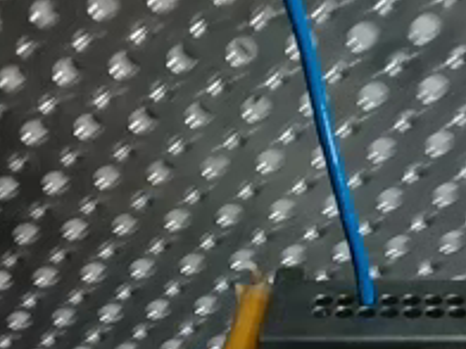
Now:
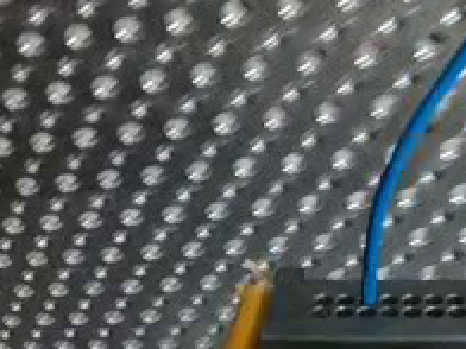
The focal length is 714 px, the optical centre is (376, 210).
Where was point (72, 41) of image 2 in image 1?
out of view
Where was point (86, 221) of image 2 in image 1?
out of view
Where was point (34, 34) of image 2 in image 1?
out of view
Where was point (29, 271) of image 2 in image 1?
out of view
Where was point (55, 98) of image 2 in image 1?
out of view
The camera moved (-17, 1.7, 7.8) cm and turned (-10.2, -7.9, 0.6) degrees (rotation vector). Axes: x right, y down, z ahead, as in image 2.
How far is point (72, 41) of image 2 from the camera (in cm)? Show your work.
Match in image 1: out of view, so can't triangulate
Estimated depth: about 24.8 cm
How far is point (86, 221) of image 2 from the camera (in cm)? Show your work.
Match in image 1: out of view, so can't triangulate
Estimated depth: about 30.8 cm
